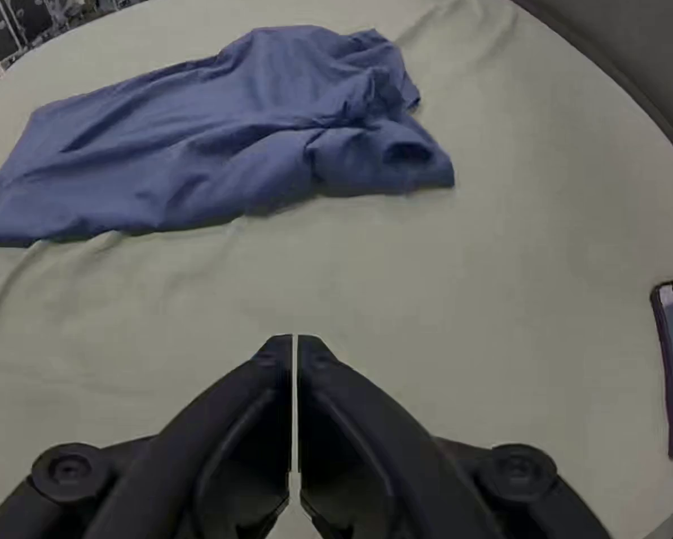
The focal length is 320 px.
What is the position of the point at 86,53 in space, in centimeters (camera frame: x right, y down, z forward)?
(-68.0, -56.5, 54.6)

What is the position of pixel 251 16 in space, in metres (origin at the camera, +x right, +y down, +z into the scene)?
(-0.168, -0.526, 0.512)

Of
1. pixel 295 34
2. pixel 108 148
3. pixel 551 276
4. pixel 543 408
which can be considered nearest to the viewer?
pixel 543 408

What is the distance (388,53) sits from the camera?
340mm

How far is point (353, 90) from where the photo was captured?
290mm

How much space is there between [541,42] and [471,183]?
47.2 centimetres

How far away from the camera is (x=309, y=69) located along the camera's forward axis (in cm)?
32.5

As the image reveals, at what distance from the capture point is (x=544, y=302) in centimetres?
21.6

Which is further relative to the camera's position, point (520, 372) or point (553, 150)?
point (553, 150)

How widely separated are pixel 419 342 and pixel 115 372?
21.7cm

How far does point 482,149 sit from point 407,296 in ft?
0.59

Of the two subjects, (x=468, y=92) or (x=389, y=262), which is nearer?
(x=389, y=262)

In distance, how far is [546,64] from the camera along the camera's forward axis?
385 millimetres

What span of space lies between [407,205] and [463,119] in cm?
14.7

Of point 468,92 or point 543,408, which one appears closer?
point 543,408

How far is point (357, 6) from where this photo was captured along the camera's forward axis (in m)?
0.51

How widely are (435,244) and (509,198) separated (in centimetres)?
9.2

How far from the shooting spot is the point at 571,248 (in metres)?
0.24

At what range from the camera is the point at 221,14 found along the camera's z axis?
542mm

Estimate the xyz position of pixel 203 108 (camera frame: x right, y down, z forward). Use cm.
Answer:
(-15.5, -18.6, 32.0)

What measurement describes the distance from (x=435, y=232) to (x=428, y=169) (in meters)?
0.06

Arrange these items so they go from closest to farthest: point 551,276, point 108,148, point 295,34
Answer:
point 551,276, point 108,148, point 295,34

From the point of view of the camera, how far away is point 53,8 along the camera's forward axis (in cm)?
170.2
